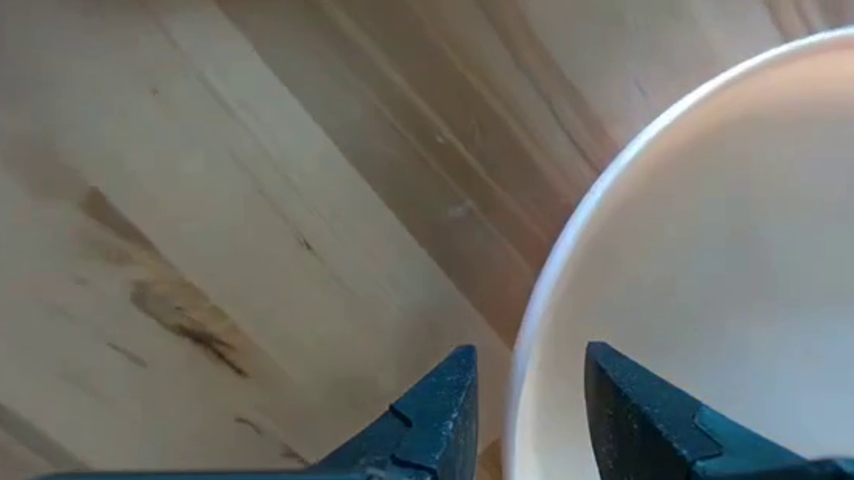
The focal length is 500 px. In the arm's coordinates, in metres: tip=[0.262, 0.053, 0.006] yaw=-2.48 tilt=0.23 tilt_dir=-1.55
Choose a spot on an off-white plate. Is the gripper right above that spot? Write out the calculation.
Off-white plate: pixel (761, 262)
Going straight down, the gripper lands at: (520, 344)
Error right in the picture: about 0.068 m
Error up in the picture: about 0.018 m
Picture right, in the arm's axes = (cos(yaw), sin(yaw)) = (cos(-2.48), sin(-2.48)) = (-0.789, -0.614)
Picture up, in the arm's axes = (-sin(yaw), cos(yaw)) = (0.614, -0.789)
Move = error right * picture right + error up * picture up = 0.068 * (-0.789, -0.614) + 0.018 * (0.614, -0.789) = (-0.043, -0.056) m
Goal = tip + move = (0.262, 0.053) + (-0.043, -0.056) = (0.219, -0.003) m
Distance to move = sqrt((-0.043)^2 + (-0.056)^2) = 0.071 m
Lined up (within 0.02 m)? 0.071 >= 0.02, so no
